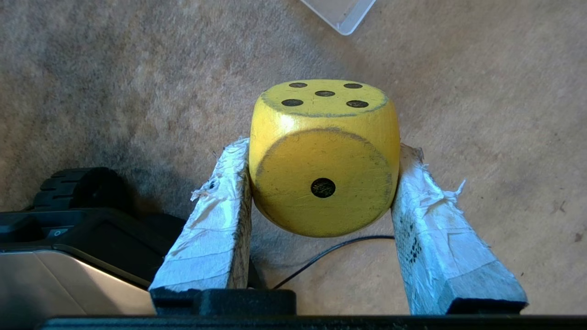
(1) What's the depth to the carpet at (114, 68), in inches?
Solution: 17.4 in
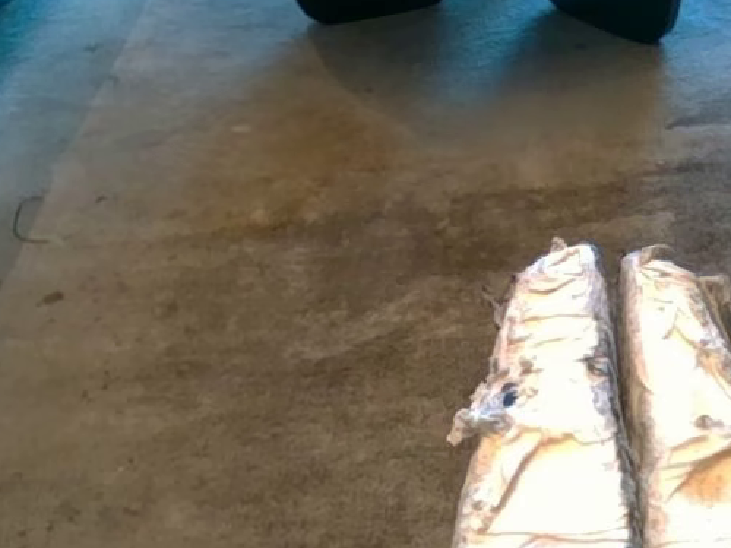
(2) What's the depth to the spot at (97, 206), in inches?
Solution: 49.4 in
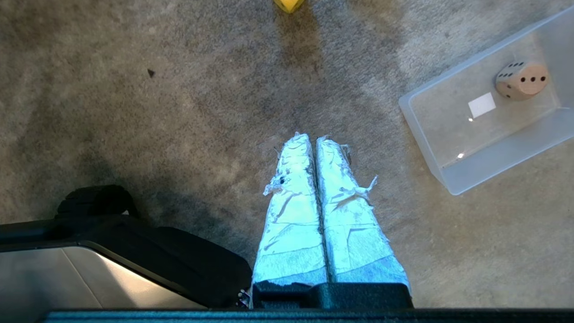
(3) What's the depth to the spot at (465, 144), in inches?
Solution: 20.2 in
